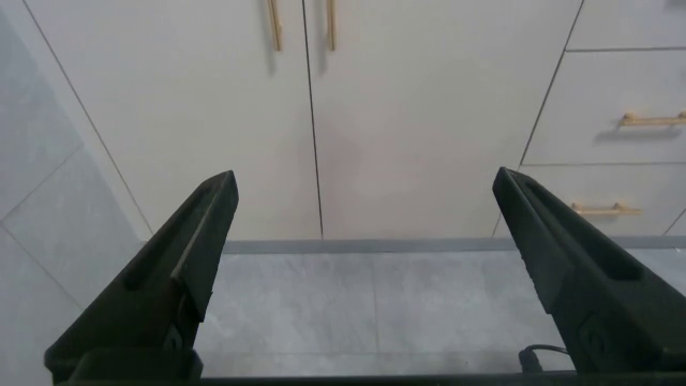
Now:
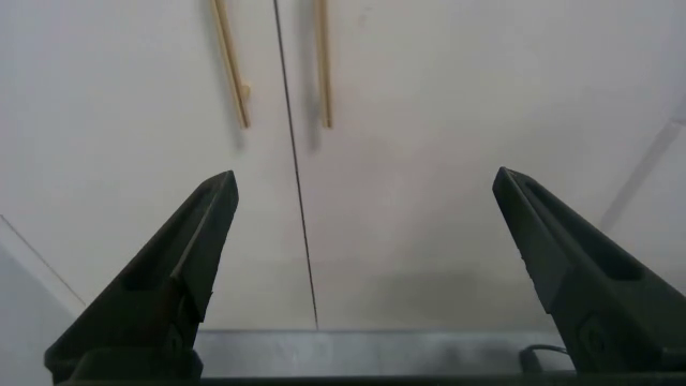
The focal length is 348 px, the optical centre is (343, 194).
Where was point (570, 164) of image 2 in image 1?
[487, 85]
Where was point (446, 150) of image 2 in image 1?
[404, 73]
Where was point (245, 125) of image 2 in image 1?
[278, 49]
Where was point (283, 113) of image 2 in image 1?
[300, 44]
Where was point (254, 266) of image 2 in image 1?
[275, 169]
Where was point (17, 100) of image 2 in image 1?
[140, 34]
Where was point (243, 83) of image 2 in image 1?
[277, 24]
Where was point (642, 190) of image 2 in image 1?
[541, 107]
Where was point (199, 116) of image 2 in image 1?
[249, 46]
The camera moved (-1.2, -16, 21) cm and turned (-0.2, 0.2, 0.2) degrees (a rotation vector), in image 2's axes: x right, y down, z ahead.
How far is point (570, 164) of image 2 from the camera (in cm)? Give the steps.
Match in image 1: (487, 85)
Lens distortion: small
With the camera's turn undone = (487, 85) rotated by (0.2, -0.2, -0.2) degrees = (485, 83)
Shift in x = 485 − 570 = -85 px
Pixels from centre = 485 − 343 = 142 px
Depth = (focal length × move right − pixels from centre × move ahead) / shift = (348 × (-1.2) − 142 × 21) / (-85) = (-417.6 − 2982) / (-85) = -3399.6 / (-85) = 40.0 cm
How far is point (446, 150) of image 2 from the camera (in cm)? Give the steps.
Match in image 1: (404, 73)
Lens distortion: small
With the camera's turn undone = (404, 73) rotated by (0.2, -0.2, -0.2) degrees = (402, 71)
Shift in y = 71 − 150 = -79 px
Pixels from centre = 71 − 194 = -123 px
Depth = (focal length × move down − pixels from centre × move ahead) / shift = (348 × (-16) − (-123) × 21) / (-79) = (-5568 − (-2583)) / (-79) = -2985 / (-79) = 37.8 cm
